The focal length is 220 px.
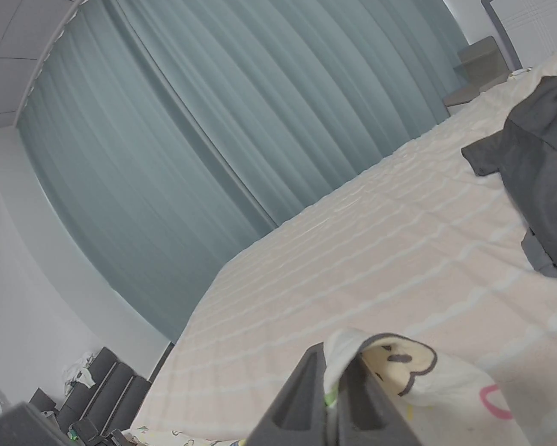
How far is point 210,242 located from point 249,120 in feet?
2.714

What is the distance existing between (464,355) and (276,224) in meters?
1.281

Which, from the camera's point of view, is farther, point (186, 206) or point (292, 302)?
point (186, 206)

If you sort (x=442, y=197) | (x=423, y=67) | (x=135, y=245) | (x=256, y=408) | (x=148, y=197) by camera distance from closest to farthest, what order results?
(x=256, y=408) < (x=442, y=197) < (x=423, y=67) < (x=148, y=197) < (x=135, y=245)

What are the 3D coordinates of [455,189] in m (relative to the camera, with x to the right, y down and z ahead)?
(0.354, -0.071, 0.355)

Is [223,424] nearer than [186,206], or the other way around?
[223,424]

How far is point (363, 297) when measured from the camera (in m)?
0.327

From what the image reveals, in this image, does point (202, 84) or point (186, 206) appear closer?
point (202, 84)

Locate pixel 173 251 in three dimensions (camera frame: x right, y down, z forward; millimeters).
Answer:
(-791, 202, 1616)

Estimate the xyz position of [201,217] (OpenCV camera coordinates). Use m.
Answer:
(-0.515, -0.039, 1.473)

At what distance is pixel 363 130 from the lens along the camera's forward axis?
1.135 m

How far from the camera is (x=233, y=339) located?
50.5 centimetres

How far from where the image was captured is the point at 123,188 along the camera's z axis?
4.908 ft

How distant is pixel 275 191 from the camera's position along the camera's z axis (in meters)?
1.334

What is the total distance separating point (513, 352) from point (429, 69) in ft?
5.076

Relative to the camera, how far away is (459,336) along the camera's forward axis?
16.2 cm

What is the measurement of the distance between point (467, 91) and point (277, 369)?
62.61 inches

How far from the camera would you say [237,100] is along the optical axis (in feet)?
3.883

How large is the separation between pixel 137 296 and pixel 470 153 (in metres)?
2.464

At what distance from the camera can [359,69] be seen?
102.2 cm

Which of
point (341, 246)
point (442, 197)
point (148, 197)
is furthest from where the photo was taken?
point (148, 197)

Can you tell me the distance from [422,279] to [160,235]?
5.596 feet

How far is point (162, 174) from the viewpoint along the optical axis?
1.407m
